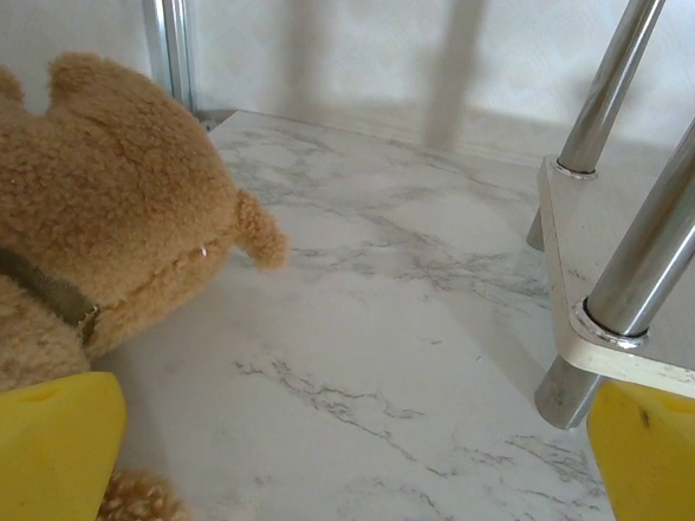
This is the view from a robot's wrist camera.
How far is the shelf at pixel column 640, row 271 away from the teddy bear at pixel column 105, row 214, in millimeters? No need to be exact. 208
How far from the camera would you say the shelf at pixel column 640, row 271 is, in millimeters? No need to be exact. 173
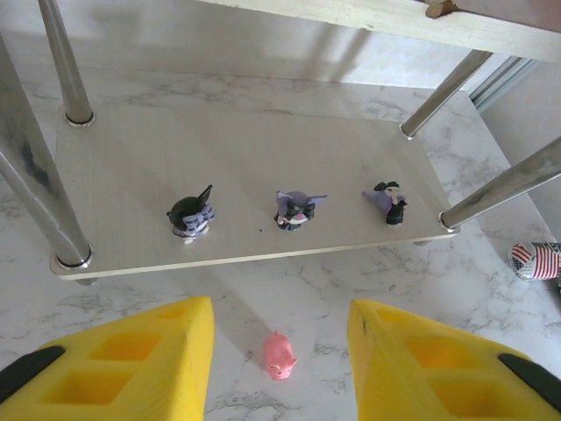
How far is point column 514, row 134 away from the white marble desk at pixel column 478, row 294, in millimeters? No need to be exact. 433
How far from the camera would you say point column 254, row 32 is, in millimeters? No need to be exact. 505
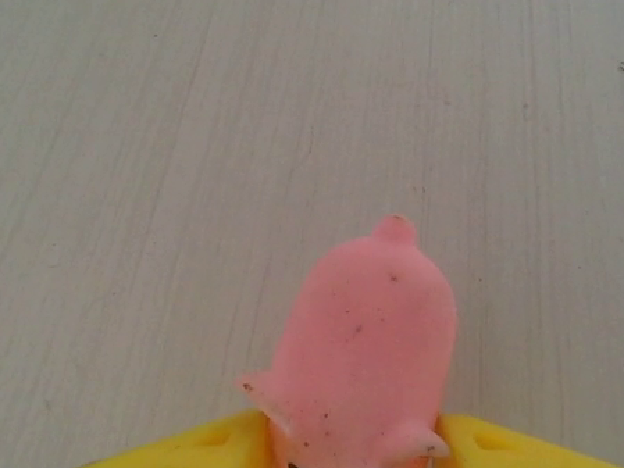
How far is the pink pig at pixel column 357, row 406 away from point column 136, row 279, in millimeters? No need to be exact. 64
How far from the camera would you say the pink pig at pixel column 357, row 406 is, in millimeters? No need to be exact. 76
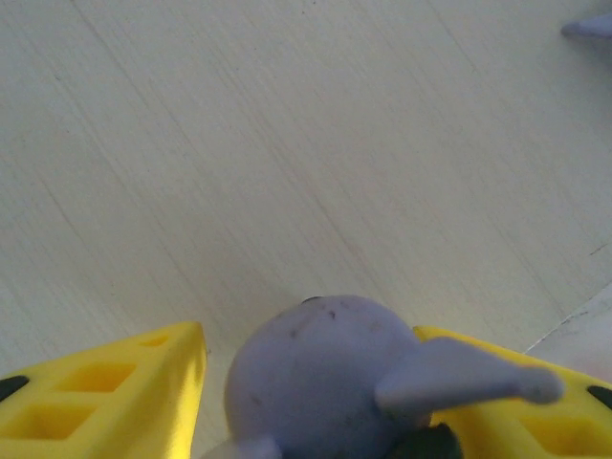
How far is point column 229, row 31 away from the purple figurine at pixel column 325, row 373, in millimeters? No need to be exact. 96
How far from the camera would you say the purple figurine at pixel column 325, row 373 is, in millimeters? No need to be exact. 63
